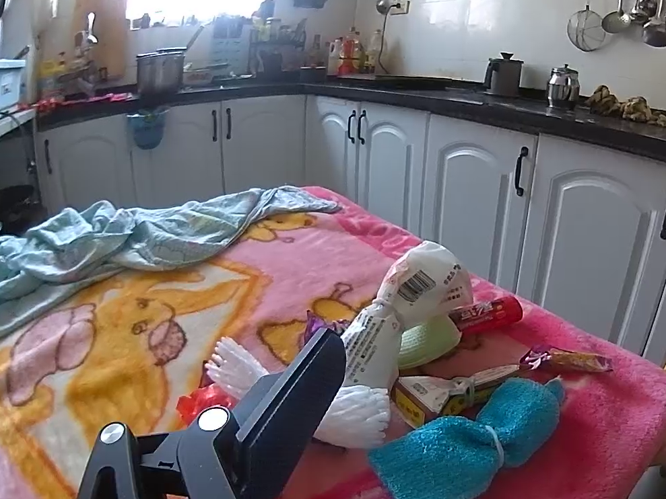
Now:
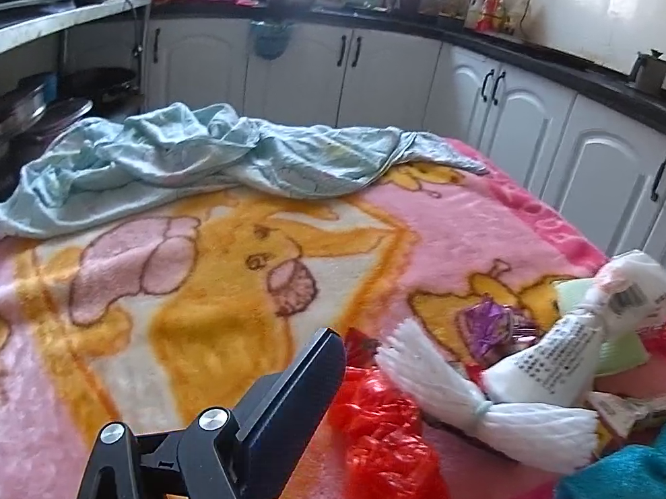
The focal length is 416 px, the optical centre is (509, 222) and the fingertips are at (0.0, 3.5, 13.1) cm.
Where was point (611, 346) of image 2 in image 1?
[417, 332]
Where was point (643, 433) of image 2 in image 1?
[470, 408]
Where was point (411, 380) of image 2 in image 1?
[231, 385]
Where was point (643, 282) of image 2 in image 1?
[427, 268]
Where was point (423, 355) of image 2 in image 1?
[239, 365]
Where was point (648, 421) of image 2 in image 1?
[471, 396]
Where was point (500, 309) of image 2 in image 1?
[322, 322]
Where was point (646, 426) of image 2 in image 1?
[472, 402]
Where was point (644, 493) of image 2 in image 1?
[451, 459]
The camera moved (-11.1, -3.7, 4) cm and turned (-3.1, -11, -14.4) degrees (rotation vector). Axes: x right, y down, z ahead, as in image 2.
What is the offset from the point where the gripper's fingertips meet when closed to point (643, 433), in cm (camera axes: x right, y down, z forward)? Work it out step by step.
Same point in image 1: (470, 408)
Lens distortion: too large to triangulate
Depth by eye ~ 28.9 cm
Right of the camera ~ 10.7 cm
Down from the camera ~ 16.9 cm
Offset = (right, down, depth) - fingertips = (10.7, 16.9, 28.9) - (0.0, 3.5, 13.1) = (10.7, 13.4, 15.8) cm
If I closed now, would that point be between the fingertips? no
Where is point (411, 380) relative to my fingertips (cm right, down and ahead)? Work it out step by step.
Same point in image 1: (231, 385)
Lens distortion: too large to triangulate
Depth by eye ~ 22.5 cm
Right of the camera ~ -5.7 cm
Down from the camera ~ 9.2 cm
Offset = (right, down, depth) - fingertips = (-5.7, 9.2, 22.5) - (0.0, 3.5, 13.1) = (-5.7, 5.7, 9.4) cm
If I closed now, would that point be between the fingertips? no
